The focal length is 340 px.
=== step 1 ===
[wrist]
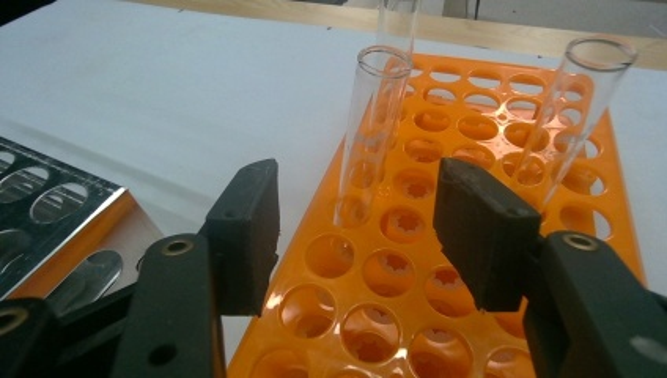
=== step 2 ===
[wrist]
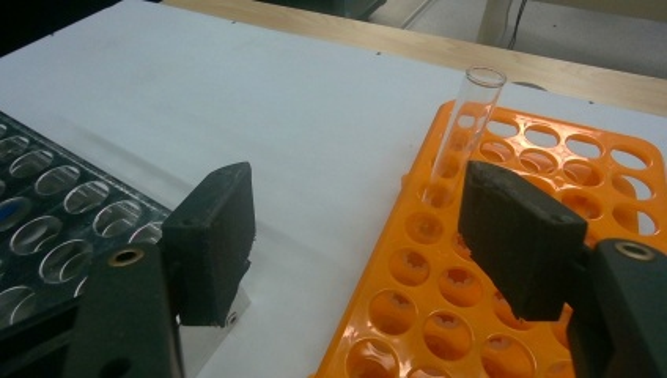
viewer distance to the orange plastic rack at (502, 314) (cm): 14
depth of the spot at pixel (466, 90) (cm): 13
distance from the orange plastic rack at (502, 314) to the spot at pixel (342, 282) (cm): 9
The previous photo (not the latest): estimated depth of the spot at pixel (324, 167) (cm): 23
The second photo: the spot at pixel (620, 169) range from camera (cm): 18
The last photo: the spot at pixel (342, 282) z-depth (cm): 20
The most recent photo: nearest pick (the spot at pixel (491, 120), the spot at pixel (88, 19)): spot at pixel (491, 120)
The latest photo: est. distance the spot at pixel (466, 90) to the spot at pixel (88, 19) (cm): 54
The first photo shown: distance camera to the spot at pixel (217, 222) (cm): 8
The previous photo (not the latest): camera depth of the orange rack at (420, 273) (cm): 13
